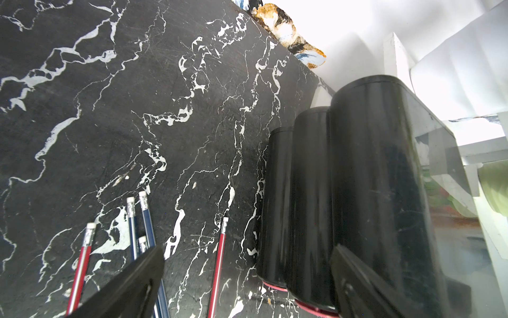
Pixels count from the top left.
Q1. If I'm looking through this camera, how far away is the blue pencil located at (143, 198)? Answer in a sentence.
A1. The camera's distance to the blue pencil located at (143, 198) comes out to 195 millimeters.

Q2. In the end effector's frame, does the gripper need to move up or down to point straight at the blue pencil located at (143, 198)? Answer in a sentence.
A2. To aim directly at the blue pencil located at (143, 198), the end effector must shift, in its own frame, down.

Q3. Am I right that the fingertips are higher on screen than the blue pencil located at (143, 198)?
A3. No.

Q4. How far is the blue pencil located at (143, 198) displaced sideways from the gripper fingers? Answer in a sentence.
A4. Centering the tool tip on the blue pencil located at (143, 198) calls for a sideways translation of 115 millimeters to the left.

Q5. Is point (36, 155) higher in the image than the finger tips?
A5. Yes.

